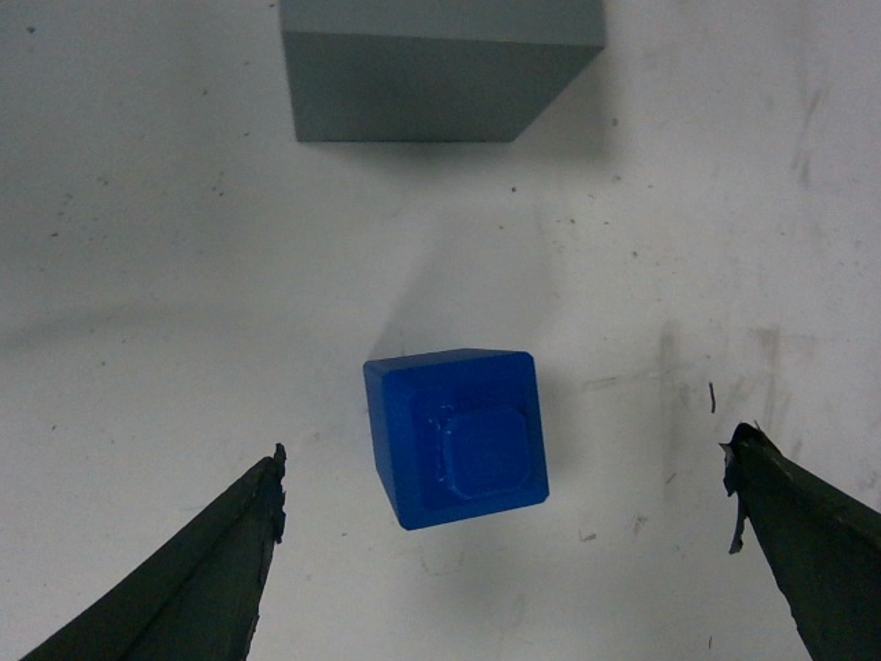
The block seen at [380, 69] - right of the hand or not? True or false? false
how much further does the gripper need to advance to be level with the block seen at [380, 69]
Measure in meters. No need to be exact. 0.10 m
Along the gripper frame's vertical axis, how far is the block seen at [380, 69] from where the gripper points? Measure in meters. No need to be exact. up by 0.06 m
